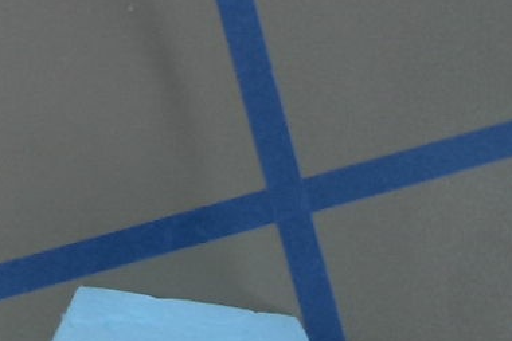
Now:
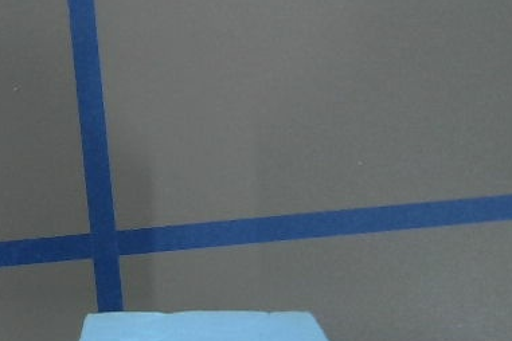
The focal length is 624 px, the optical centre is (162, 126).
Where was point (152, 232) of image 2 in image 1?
[349, 173]
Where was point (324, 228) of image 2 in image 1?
out of view
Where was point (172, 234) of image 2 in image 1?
[378, 170]
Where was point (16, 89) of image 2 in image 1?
[129, 9]
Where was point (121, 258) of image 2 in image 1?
[313, 216]
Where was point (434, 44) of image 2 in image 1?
out of view
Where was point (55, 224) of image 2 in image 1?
[215, 186]
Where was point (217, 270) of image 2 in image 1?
[447, 209]
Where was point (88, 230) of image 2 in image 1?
[260, 186]
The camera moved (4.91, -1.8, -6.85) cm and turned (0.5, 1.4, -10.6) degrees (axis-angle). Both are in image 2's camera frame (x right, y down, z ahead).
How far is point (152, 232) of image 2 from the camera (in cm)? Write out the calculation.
Same point in image 1: (349, 173)
Lens distortion: small
Without the rotation = (349, 173) rotated by (-0.5, -1.4, 10.6) degrees = (321, 210)
Shift in x = 321 - 152 = 169 px
Pixels from centre = 321 - 162 = 159 px
Depth = (focal length * move right - pixels from centre * move ahead) / shift = (624 * 4.91 - 159 * (-6.85)) / 169 = (3063.84 - (-1089.15)) / 169 = 4152.99 / 169 = 24.6 cm
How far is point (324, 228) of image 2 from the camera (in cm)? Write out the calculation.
Same point in image 1: out of view, so can't triangulate
Estimated depth ≈ 24.6 cm
